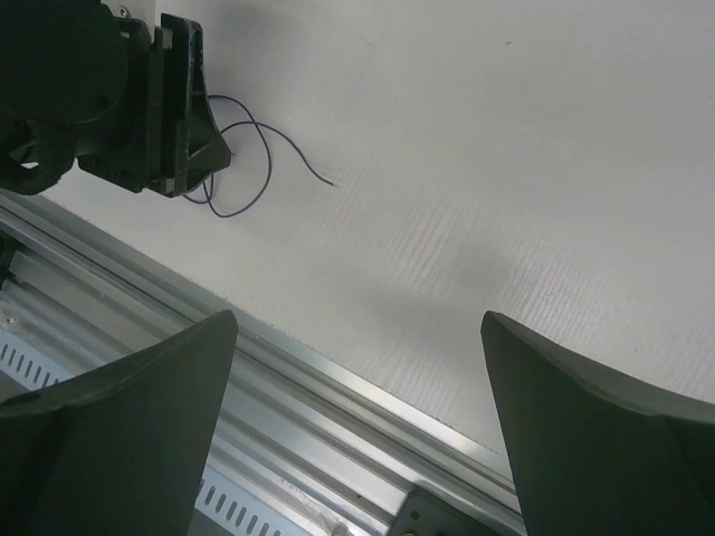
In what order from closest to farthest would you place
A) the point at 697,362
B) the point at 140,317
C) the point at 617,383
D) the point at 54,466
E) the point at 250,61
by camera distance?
1. the point at 54,466
2. the point at 617,383
3. the point at 697,362
4. the point at 250,61
5. the point at 140,317

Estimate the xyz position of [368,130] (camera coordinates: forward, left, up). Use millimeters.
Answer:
(322, -7, 106)

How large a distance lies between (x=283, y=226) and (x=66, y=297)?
21.9cm

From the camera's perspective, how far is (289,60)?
33.6 centimetres

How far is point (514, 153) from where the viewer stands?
29.8 centimetres

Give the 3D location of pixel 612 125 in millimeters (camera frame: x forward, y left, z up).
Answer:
(283, -167, 97)

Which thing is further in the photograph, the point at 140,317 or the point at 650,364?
the point at 140,317

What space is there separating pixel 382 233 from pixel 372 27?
6.06 inches

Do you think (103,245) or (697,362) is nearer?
(697,362)

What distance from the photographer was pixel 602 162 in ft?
0.934

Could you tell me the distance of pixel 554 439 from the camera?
0.095 m

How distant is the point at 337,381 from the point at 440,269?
11.4cm

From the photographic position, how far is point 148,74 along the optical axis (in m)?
0.221

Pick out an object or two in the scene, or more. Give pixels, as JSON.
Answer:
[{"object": "cable", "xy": [269, 168]}]

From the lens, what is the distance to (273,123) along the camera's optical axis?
13.37 inches

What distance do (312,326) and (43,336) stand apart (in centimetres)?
25.9

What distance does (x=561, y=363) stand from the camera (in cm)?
9.7

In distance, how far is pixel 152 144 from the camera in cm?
24.1
